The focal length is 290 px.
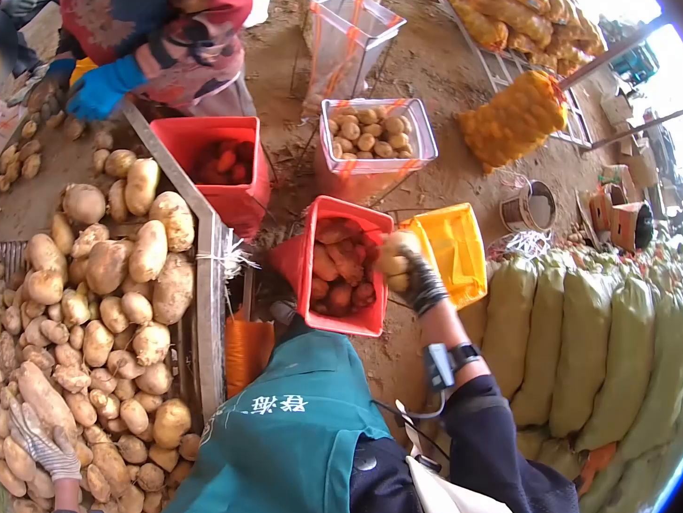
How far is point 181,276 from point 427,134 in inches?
26.78

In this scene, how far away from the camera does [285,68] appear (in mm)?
1303

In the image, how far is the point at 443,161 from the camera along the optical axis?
4.629ft

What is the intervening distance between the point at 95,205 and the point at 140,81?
0.239 metres

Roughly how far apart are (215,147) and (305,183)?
0.446 metres

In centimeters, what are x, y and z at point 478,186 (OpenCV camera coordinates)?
(77.0, -38.1, 143.2)

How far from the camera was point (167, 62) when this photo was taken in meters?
0.328

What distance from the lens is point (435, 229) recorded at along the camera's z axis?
3.880 feet

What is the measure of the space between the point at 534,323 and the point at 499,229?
64.8cm

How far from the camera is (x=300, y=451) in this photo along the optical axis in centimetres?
20.5

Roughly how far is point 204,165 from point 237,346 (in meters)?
0.613

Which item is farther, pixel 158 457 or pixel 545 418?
pixel 545 418

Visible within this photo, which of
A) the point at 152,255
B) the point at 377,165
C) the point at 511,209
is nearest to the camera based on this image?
the point at 152,255

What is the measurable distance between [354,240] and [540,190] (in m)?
1.137

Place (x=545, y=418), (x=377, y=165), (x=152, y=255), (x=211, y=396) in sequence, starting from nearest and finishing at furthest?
(x=152, y=255) → (x=211, y=396) → (x=377, y=165) → (x=545, y=418)

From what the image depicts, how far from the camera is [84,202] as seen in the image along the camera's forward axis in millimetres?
355

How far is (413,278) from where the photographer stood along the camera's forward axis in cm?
49.8

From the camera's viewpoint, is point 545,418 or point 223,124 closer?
point 223,124

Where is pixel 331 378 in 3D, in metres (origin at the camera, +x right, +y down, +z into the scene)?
(-0.010, 0.174, 0.387)

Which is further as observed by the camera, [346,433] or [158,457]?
[158,457]

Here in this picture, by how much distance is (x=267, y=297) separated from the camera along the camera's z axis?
1.182 metres

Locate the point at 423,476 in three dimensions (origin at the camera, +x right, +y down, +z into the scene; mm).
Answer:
(88, 205, 206)

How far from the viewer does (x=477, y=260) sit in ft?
2.511
